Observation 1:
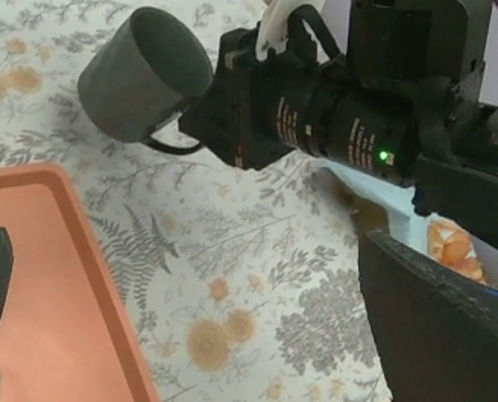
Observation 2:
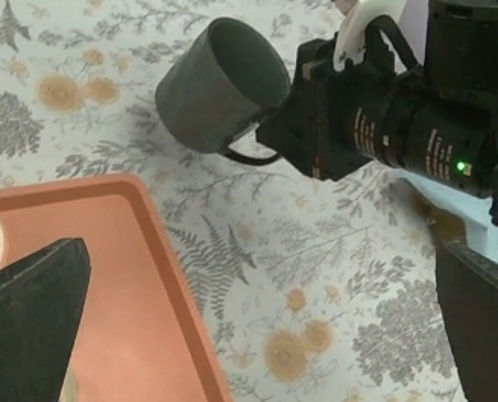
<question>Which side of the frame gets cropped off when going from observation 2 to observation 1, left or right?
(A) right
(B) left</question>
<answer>(B)</answer>
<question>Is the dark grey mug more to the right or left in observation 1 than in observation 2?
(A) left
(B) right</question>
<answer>(A)</answer>
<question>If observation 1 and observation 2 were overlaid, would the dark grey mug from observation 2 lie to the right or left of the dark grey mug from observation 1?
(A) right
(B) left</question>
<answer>(A)</answer>
